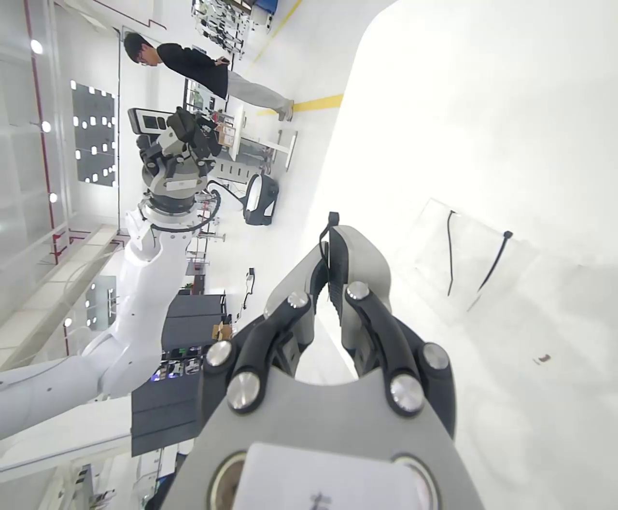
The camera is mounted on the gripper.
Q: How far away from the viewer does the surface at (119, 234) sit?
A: Approximately 5.38 metres.
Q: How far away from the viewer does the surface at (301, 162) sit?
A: Approximately 2.37 metres.
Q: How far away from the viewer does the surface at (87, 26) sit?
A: Approximately 4.37 metres.
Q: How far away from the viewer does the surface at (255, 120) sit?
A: Approximately 4.29 metres.
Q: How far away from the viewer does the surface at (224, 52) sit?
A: Approximately 5.03 metres.
